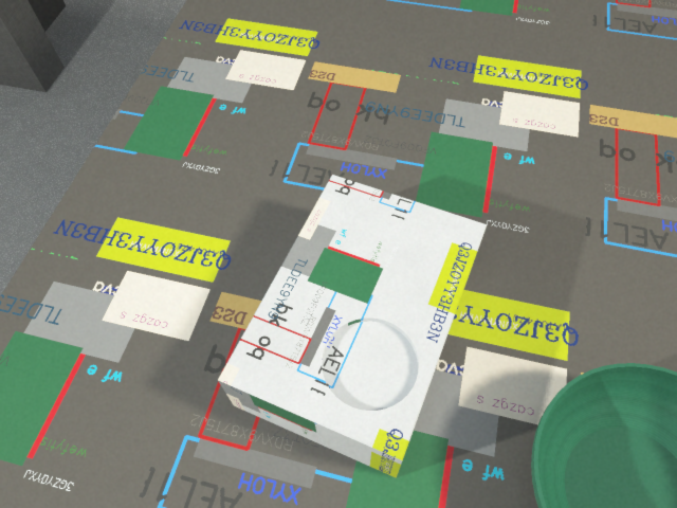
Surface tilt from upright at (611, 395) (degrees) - 41°
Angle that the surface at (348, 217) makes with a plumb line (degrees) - 90°
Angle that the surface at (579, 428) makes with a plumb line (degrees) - 54°
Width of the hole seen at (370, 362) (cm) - 4 centimetres
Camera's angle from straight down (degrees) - 31°
